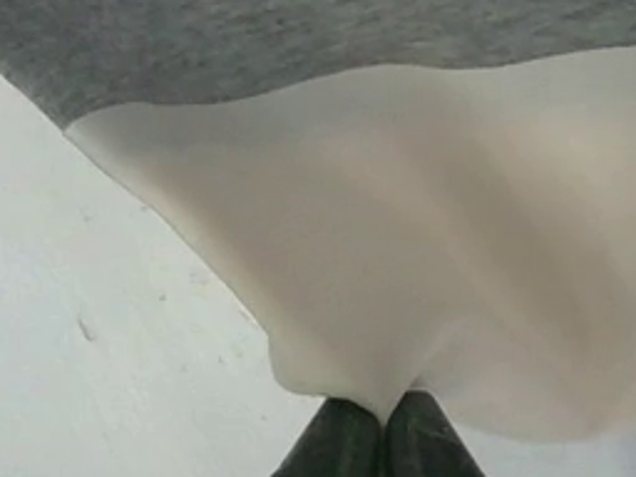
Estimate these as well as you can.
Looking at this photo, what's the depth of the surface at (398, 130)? 172 millimetres
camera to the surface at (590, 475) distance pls 203 millimetres
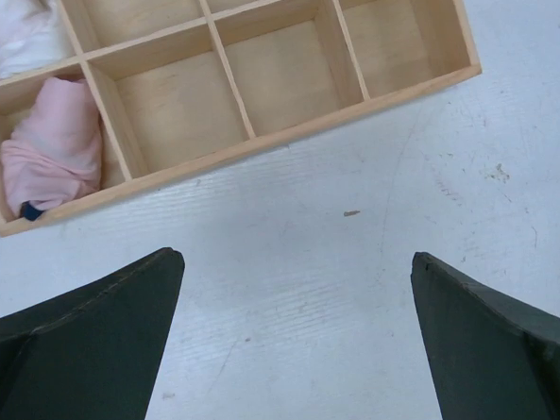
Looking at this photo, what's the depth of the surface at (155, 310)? 128 millimetres
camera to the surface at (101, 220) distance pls 298 millimetres
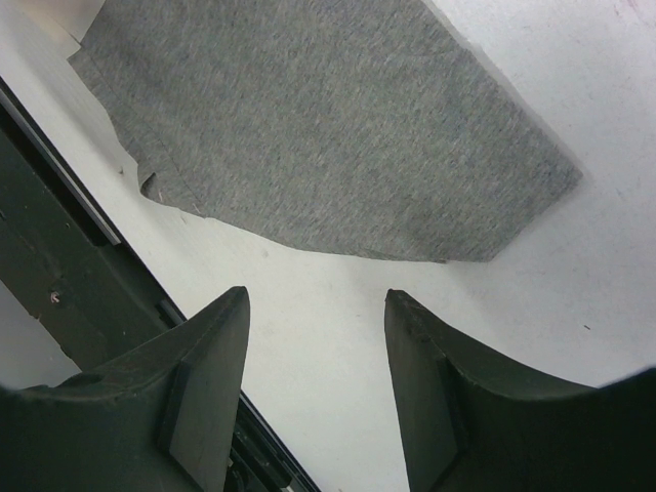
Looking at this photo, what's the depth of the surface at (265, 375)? 304 millimetres
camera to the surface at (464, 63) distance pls 178 millimetres
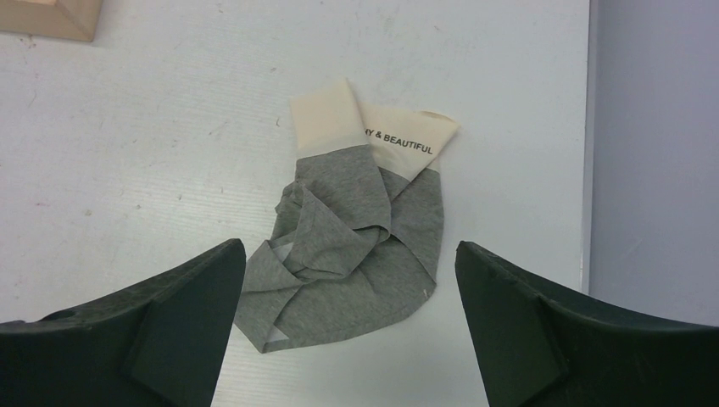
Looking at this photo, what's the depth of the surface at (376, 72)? 389 millimetres
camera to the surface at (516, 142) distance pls 391 millimetres
